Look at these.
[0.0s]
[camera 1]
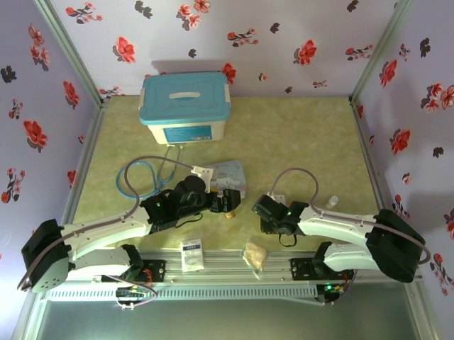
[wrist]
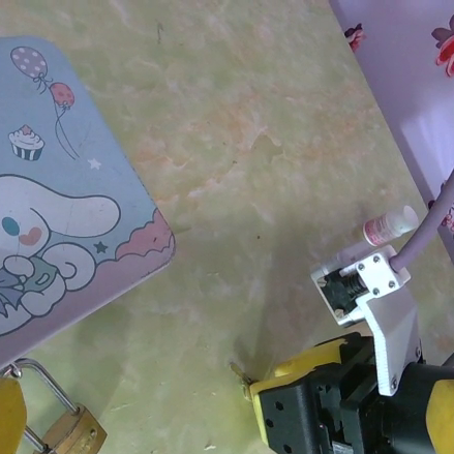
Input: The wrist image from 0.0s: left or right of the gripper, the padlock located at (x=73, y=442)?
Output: Left
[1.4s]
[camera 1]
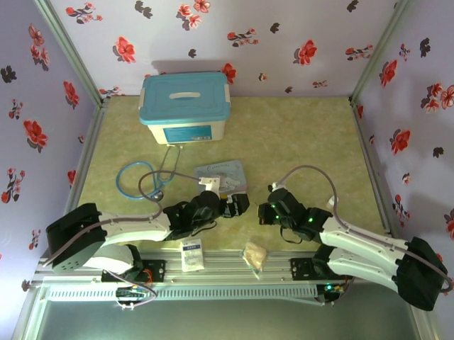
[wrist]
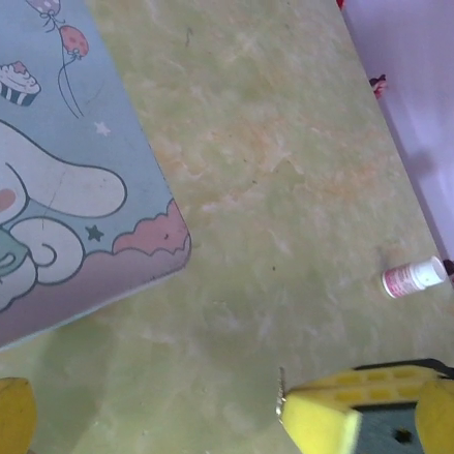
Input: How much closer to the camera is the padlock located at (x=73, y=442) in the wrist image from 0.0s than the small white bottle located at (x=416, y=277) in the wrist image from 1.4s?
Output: 7.3 inches
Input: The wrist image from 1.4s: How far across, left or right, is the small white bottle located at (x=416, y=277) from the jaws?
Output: Right: 7.1 inches
